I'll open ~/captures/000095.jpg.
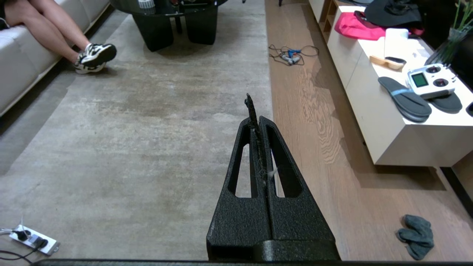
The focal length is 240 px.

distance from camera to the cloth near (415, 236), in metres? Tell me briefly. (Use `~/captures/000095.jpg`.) The camera sees the cloth near (415, 236) at a depth of 1.0 m.
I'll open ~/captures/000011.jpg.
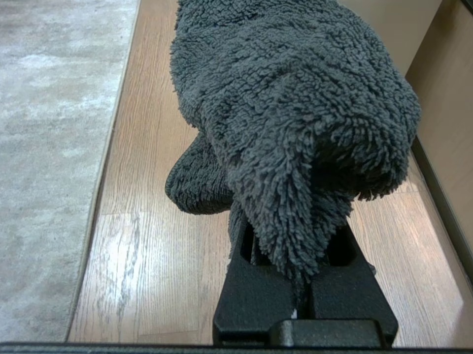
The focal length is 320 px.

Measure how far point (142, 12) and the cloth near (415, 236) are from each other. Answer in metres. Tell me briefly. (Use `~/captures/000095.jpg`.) The actual distance between point (142, 12) and the cloth near (415, 236) is close to 2.0 m.
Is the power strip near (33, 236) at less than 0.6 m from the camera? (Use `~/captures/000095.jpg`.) No.
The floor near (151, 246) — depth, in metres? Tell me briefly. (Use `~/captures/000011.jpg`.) The range from the camera to the floor near (151, 246) is 0.8 m.
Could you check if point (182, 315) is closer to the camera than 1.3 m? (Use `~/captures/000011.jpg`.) Yes.
